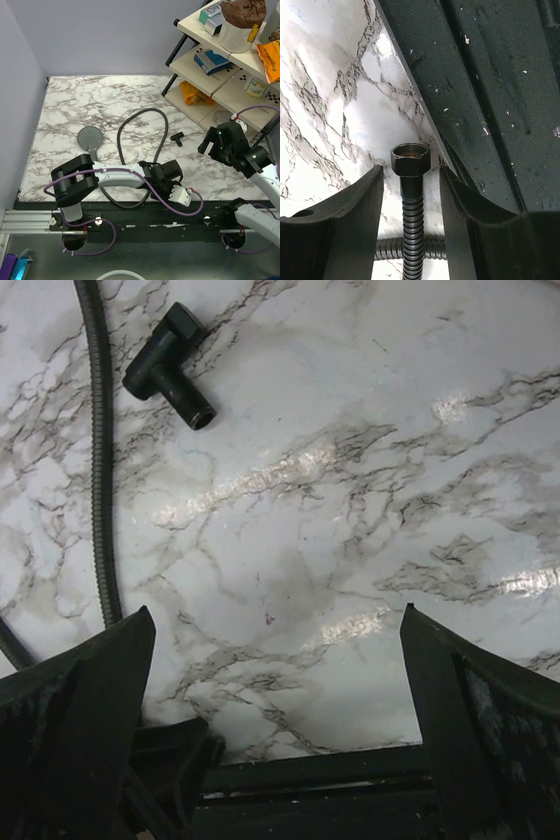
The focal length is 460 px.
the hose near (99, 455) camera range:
33.8 centimetres
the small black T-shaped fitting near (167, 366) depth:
29.9 centimetres
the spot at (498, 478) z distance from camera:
26.3 centimetres
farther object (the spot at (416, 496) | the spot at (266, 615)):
The spot at (266, 615)
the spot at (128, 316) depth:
32.2 centimetres
